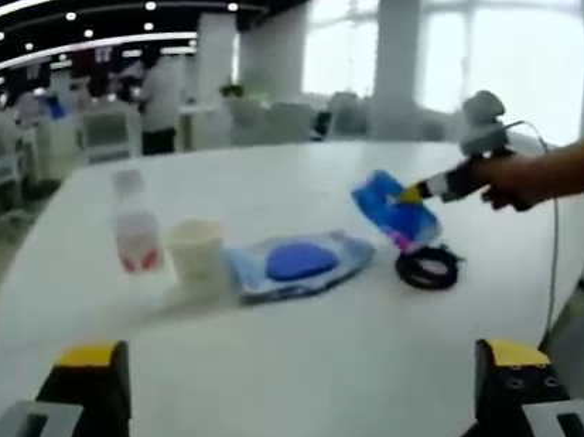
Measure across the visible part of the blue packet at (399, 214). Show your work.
True span: about 13.5 cm
Opposite edges: (366, 181), (428, 243)
Span in pixels = sqrt((428 - 366)^2 + (243 - 181)^2) = 88 px
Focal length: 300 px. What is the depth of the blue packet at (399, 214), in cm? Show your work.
Depth = focal length * true span / span in pixels = 300 * 13.5 / 88 = 46.0 cm
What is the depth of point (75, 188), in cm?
70.5
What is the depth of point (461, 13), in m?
2.056
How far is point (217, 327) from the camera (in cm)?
32.2
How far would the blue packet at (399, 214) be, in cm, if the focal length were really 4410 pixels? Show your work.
Depth = focal length * true span / span in pixels = 4410 * 13.5 / 88 = 676.5 cm
